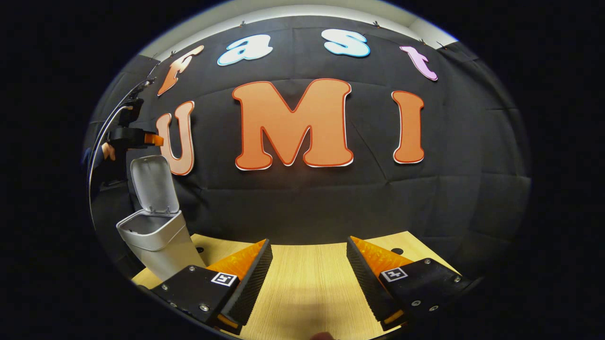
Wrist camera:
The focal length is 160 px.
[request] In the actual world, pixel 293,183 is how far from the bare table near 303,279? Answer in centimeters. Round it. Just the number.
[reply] 35
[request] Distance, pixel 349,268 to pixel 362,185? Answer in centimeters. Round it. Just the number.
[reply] 32
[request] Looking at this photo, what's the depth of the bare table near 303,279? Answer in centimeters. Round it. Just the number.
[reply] 35
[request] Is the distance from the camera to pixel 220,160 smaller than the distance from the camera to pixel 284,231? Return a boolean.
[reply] true
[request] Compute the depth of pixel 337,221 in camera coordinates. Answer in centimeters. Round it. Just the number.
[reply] 50
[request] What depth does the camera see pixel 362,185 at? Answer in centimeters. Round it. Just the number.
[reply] 46
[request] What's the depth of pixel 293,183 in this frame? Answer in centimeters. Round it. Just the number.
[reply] 46
